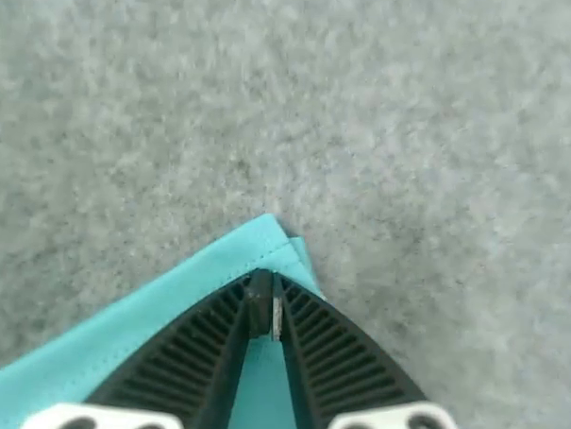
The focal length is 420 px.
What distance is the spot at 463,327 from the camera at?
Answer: About 15.8 centimetres
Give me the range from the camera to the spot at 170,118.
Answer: About 13.1 centimetres
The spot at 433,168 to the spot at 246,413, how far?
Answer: About 10.6 centimetres
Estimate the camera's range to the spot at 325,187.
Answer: About 14.5 centimetres
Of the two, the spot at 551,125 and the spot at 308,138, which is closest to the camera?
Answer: The spot at 308,138
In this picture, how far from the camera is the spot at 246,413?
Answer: About 12.6 centimetres
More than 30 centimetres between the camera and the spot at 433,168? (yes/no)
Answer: No
